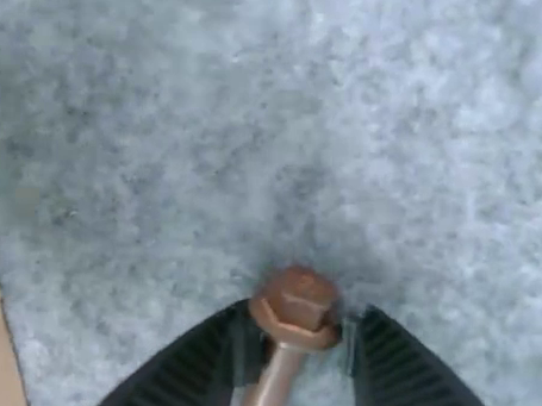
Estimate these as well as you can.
- Distance between the bolt at (x=294, y=306) and the point at (x=66, y=56) please
[m] Leave out the unit.
= 0.071
- Give me the depth of the bolt at (x=294, y=306). [m] Leave out the unit.
= 0.106
- What depth does the camera see the point at (x=334, y=169) at? [m] Leave out the unit.
= 0.112
